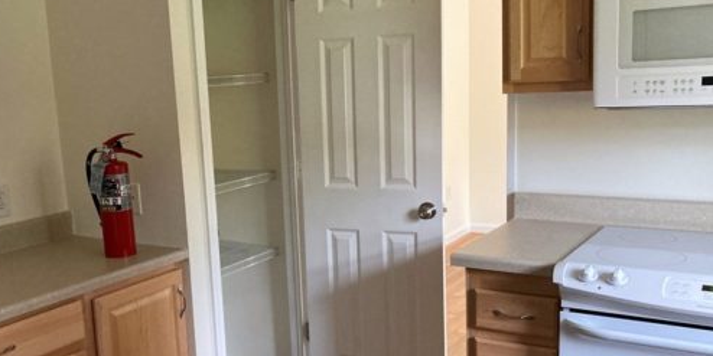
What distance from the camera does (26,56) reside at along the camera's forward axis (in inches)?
108

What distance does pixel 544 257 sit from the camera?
92.4 inches

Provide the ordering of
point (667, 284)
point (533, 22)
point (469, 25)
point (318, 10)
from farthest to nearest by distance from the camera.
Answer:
1. point (469, 25)
2. point (318, 10)
3. point (533, 22)
4. point (667, 284)

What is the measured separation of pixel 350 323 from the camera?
3.29 metres

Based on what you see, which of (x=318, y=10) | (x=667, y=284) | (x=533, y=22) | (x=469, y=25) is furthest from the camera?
(x=469, y=25)

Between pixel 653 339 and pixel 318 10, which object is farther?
pixel 318 10

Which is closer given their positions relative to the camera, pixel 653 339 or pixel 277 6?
pixel 653 339

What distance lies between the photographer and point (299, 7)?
3.19m

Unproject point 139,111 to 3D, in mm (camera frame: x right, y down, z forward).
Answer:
(-734, -225, 2673)

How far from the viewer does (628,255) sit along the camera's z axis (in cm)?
226

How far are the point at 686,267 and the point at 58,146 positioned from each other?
2096 mm

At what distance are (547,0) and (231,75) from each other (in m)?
1.35

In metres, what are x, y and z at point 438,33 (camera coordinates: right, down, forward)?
(0.29, -0.52, 2.96)

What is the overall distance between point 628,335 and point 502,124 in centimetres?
411

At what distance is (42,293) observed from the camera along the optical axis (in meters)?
2.15

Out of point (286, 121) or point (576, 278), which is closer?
point (576, 278)

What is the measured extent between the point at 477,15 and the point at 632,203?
3.65m

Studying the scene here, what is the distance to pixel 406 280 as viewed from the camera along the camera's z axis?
3140 millimetres

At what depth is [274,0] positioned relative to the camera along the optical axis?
3279 millimetres

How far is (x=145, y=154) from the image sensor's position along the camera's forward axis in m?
2.69

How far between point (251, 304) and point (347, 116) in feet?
3.40

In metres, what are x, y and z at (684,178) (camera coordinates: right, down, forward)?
(1.04, 0.00, 2.65)

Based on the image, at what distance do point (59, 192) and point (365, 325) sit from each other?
1.31 meters
